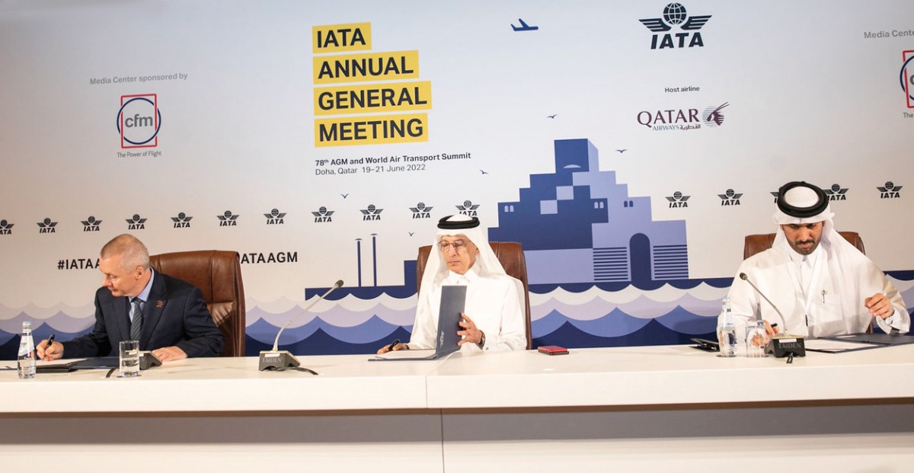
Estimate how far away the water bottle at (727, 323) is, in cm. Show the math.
Edges: (723, 298), (729, 357)
Physical size across the line of sight ≈ 17.1 cm
Apparent size = √((729 − 723)² + (357 − 298)²) = 59 px
Focal length ≈ 690 px
Distance = focal length × physical size / apparent size = 690 × 17.1 / 59 = 200.0 cm
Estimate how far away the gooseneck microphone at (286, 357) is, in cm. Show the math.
Edges: (339, 279), (312, 374)
Physical size across the line of sight ≈ 29.5 cm
Apparent size = √((339 − 312)² + (374 − 279)²) = 99 px
Distance = focal length × physical size / apparent size = 690 × 29.5 / 99 = 205.6 cm
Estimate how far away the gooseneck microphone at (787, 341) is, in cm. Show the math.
Edges: (739, 275), (805, 354)
Physical size across the line of sight ≈ 28.0 cm
Apparent size = √((805 − 739)² + (354 − 275)²) = 103 px
Distance = focal length × physical size / apparent size = 690 × 28.0 / 103 = 187.6 cm
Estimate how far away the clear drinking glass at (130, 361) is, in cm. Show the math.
Edges: (129, 340), (129, 377)
Physical size across the line of sight ≈ 10.8 cm
Apparent size = 377 − 340 = 37 px
Distance = focal length × physical size / apparent size = 690 × 10.8 / 37 = 201.4 cm
